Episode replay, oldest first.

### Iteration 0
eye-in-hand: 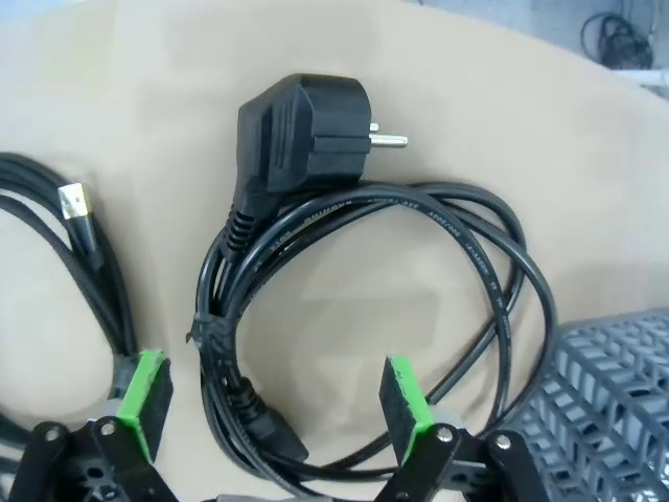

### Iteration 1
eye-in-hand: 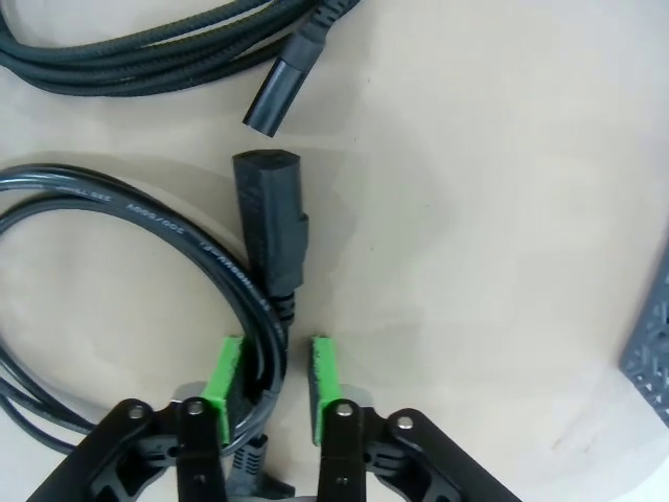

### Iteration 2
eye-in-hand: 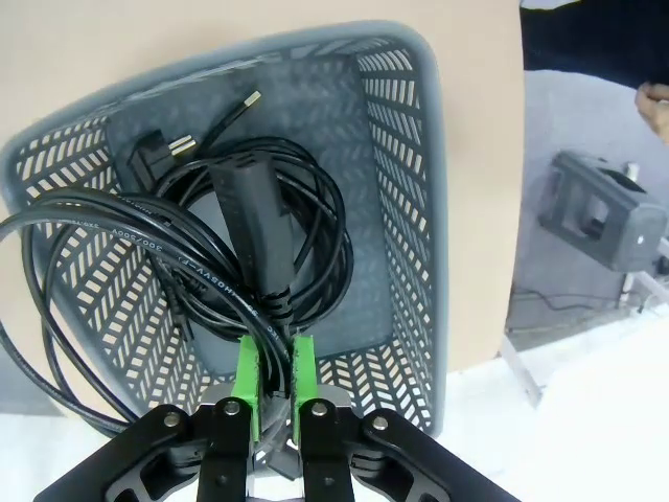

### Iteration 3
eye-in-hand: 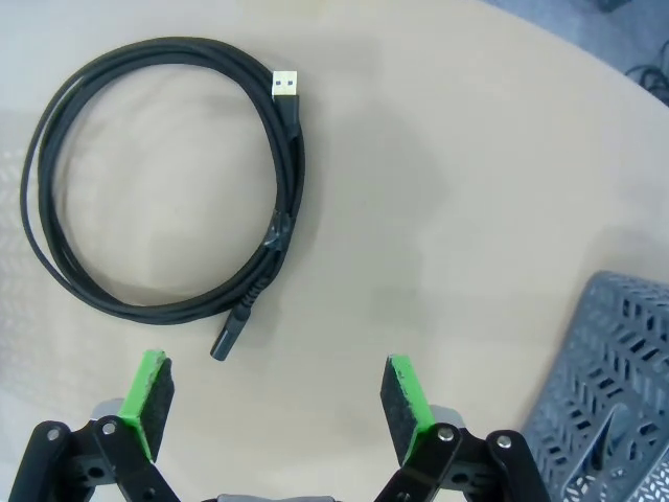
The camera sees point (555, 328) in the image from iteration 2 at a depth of 167.0 cm.
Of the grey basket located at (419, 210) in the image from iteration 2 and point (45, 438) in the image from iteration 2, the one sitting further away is point (45, 438) in the image from iteration 2.
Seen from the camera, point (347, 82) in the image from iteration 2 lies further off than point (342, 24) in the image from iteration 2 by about 12.2 cm.
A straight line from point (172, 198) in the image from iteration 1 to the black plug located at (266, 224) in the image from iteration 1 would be 3.8 cm long.
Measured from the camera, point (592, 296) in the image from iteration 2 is 160.4 cm away.
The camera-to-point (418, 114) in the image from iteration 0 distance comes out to 13.8 cm.
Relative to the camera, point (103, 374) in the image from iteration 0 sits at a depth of 15.5 cm.
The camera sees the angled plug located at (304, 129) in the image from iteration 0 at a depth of 10.4 cm.
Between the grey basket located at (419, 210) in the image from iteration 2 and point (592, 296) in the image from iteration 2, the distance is 188.4 cm.
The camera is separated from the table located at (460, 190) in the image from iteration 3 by 20.5 cm.
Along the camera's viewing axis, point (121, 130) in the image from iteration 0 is 12.3 cm out.
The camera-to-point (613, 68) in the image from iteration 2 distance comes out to 45.0 cm.
